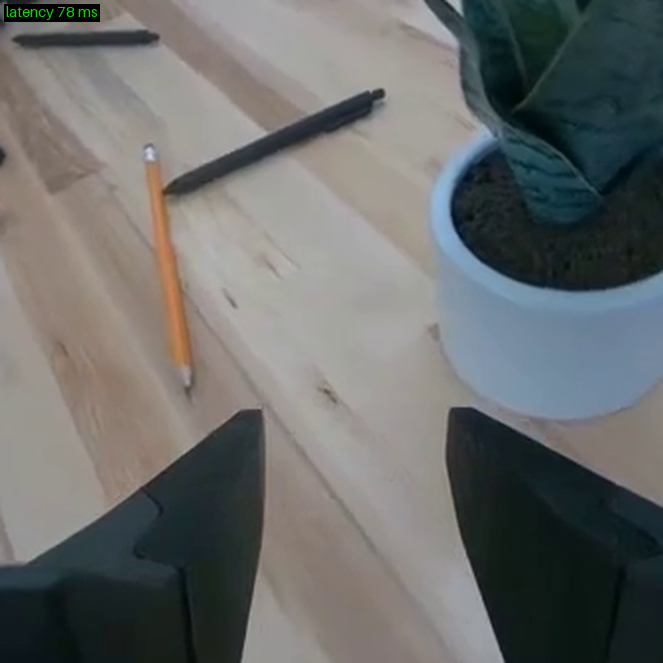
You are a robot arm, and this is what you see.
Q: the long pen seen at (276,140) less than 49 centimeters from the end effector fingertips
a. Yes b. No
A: a
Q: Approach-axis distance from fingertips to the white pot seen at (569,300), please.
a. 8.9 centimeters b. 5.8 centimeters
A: a
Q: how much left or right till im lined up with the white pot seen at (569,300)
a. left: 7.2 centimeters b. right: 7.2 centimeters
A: b
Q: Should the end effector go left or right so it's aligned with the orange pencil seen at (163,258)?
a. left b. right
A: a
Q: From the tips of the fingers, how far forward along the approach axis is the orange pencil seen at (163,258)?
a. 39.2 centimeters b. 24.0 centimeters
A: b
